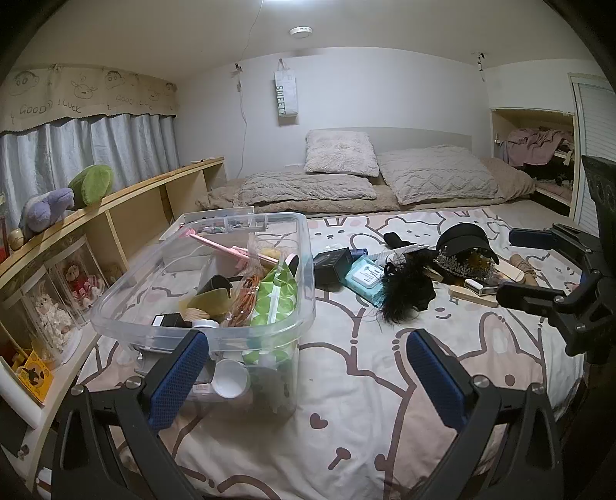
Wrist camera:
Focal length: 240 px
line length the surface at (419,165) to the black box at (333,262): 90.0 cm
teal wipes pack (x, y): (364,275)
